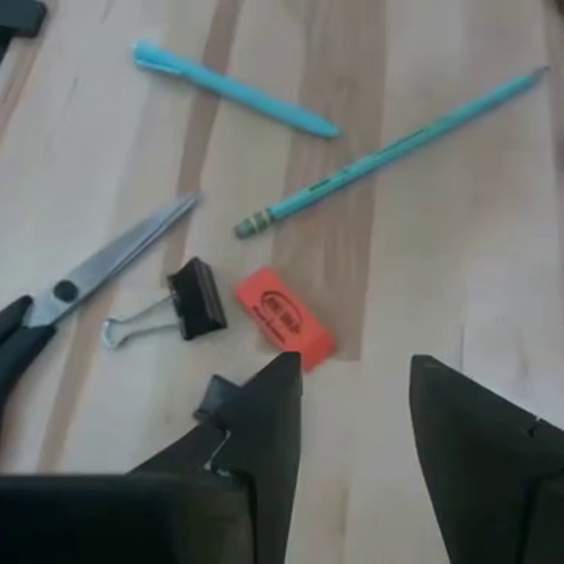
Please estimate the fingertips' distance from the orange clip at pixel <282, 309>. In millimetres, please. 119 mm
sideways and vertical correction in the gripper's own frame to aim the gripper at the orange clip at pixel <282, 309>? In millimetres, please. 22 mm left; 34 mm down
